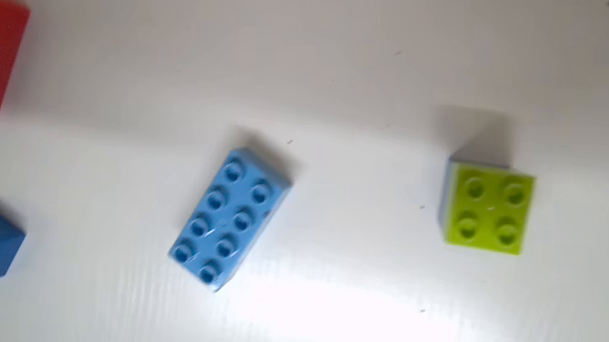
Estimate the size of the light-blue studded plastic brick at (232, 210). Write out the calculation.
True size ≈ 6.7 cm
Endpoints: (192, 273), (265, 162)
Apparent size = √((265 − 192)² + (273 − 162)²) = 133 px
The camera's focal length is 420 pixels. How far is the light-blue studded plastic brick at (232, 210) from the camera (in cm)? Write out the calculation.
Distance from the camera = focal length × true size / apparent size = 420 × 6.7 / 133 = 21.2 cm
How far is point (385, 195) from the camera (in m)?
0.217
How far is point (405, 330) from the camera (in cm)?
22.8
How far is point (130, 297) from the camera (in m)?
0.242
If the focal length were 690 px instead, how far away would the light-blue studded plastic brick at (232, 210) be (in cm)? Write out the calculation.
Distance from the camera = focal length × true size / apparent size = 690 × 6.7 / 133 = 34.8 cm
